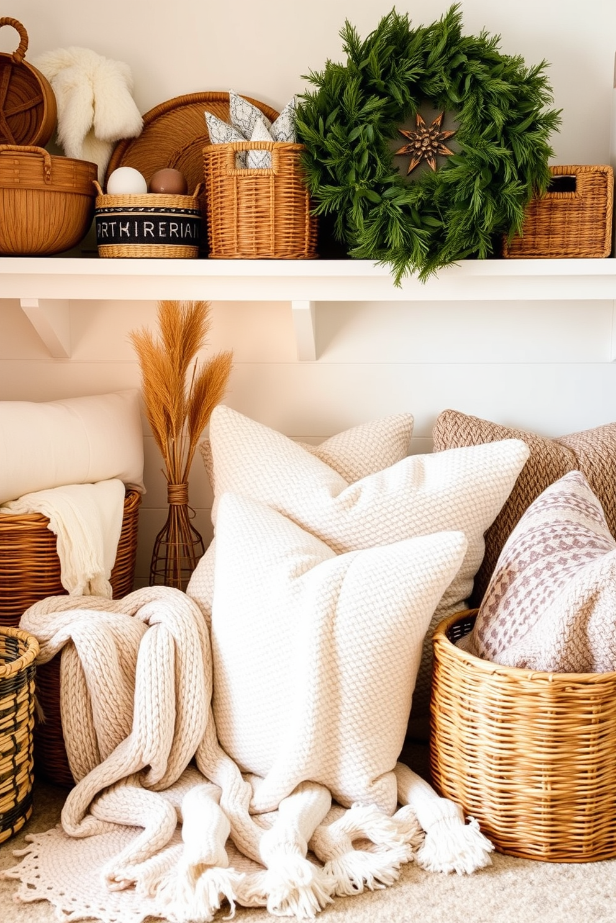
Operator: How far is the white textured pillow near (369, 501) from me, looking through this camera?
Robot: approx. 228 centimetres
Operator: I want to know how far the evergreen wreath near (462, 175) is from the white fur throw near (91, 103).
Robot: approx. 68 centimetres
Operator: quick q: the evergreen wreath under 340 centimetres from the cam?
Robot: yep
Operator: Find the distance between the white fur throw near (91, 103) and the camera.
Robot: approx. 249 centimetres
